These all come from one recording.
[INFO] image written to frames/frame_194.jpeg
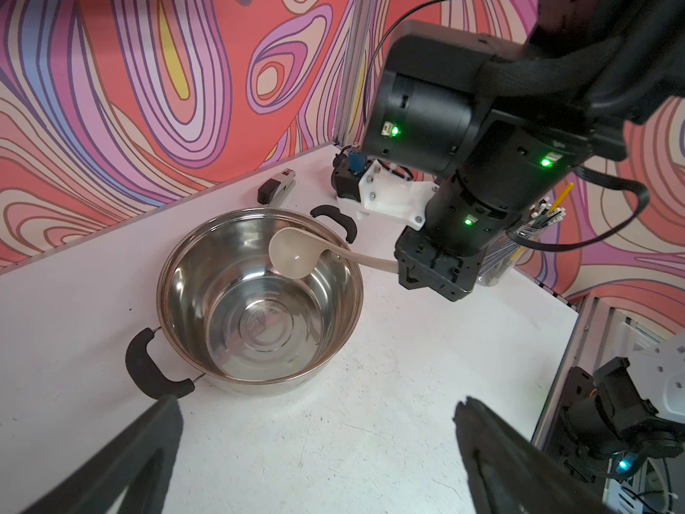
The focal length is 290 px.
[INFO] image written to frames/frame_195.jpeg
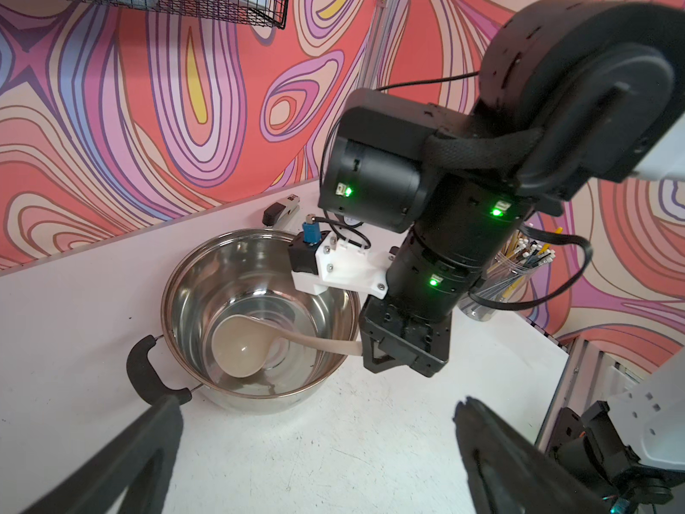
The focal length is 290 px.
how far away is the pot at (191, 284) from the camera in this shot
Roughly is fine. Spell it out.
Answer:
fifteen inches
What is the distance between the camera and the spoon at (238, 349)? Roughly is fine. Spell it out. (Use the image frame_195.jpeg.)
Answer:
fifteen inches
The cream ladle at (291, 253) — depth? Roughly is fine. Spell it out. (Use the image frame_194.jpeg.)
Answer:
eighteen inches
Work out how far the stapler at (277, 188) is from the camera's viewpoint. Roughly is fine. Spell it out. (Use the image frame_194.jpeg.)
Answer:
twenty-four inches
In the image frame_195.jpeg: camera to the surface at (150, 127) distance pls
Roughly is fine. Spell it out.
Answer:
twenty inches
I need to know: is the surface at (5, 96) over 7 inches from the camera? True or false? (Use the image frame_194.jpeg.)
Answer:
true
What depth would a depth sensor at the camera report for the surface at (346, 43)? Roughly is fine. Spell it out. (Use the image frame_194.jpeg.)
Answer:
twenty-nine inches
